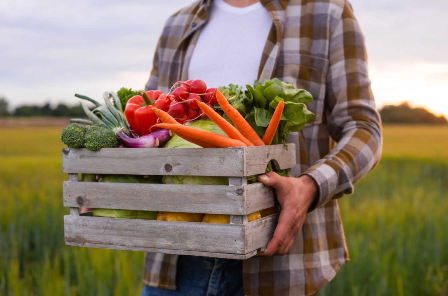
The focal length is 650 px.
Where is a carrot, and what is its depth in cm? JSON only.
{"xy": [202, 135], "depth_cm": 134.5}
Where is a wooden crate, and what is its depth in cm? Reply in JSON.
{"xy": [173, 199], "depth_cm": 138.0}
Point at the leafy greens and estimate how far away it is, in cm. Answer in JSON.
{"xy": [268, 103], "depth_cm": 144.8}
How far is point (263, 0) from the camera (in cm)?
173.4
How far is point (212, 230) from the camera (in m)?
1.348
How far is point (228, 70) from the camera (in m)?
1.712
